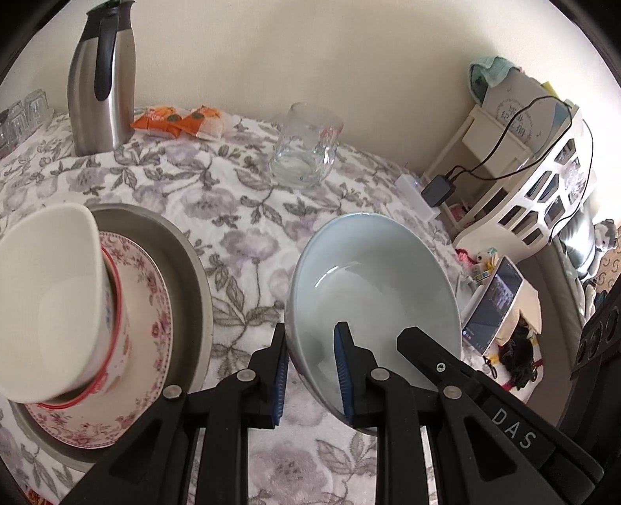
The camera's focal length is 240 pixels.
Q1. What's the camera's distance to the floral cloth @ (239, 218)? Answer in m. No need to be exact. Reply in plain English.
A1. In camera coordinates, the floral cloth @ (239, 218) has a depth of 0.29 m.

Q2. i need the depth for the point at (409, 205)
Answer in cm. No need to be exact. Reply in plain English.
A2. The point at (409, 205) sits 48 cm from the camera.

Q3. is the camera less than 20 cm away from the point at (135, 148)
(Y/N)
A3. N

